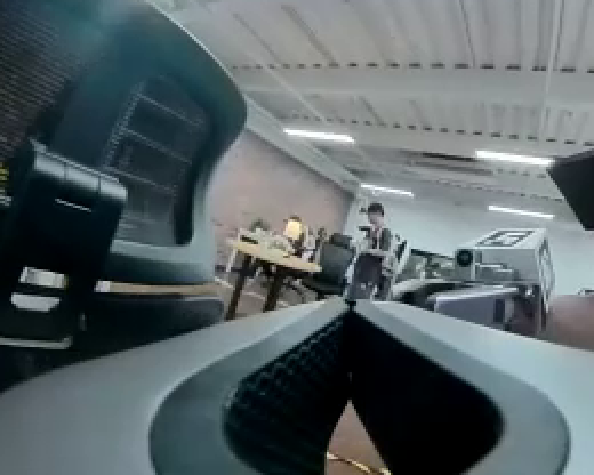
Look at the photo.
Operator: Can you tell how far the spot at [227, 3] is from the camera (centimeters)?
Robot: The spot at [227, 3] sits 248.8cm from the camera.
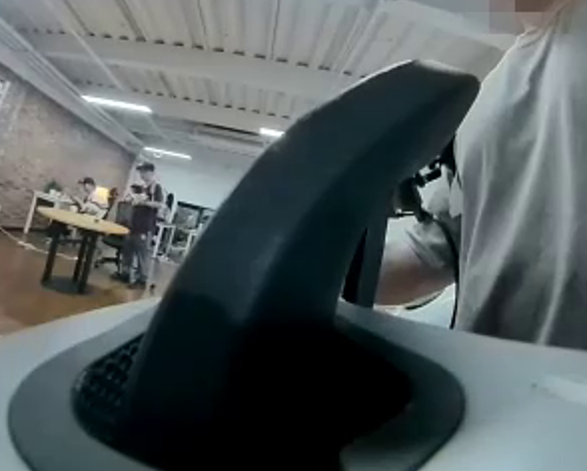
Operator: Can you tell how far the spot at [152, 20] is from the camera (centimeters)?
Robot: The spot at [152, 20] sits 241.3cm from the camera.
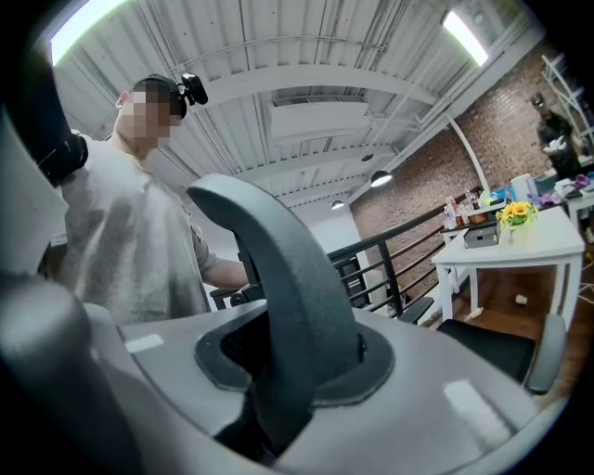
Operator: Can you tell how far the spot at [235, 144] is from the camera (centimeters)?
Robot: The spot at [235, 144] sits 200.3cm from the camera.
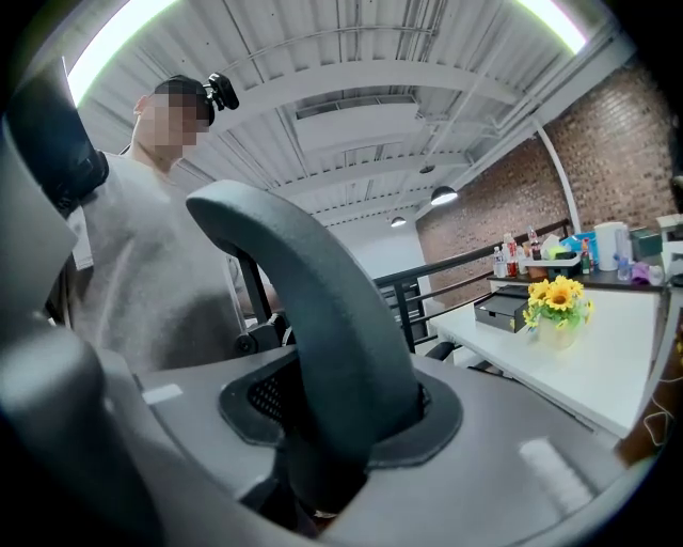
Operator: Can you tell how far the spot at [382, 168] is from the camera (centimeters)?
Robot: The spot at [382, 168] sits 282.0cm from the camera.
